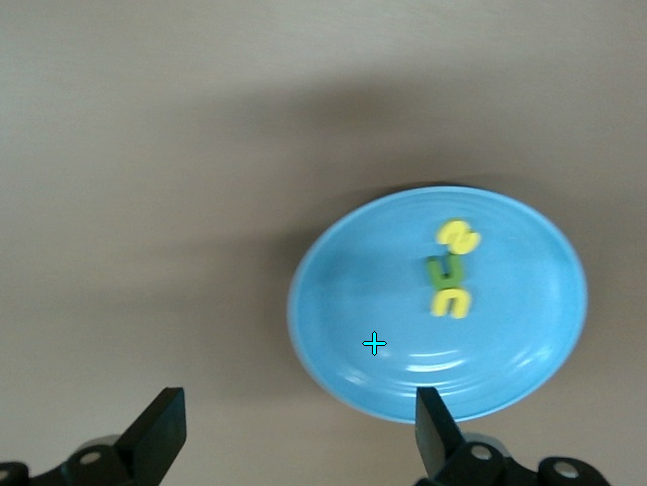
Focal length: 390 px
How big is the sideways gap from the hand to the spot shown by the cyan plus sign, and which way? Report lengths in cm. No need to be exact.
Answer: Right: 5 centimetres.
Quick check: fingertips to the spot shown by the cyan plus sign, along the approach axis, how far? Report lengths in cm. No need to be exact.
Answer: About 13 centimetres.
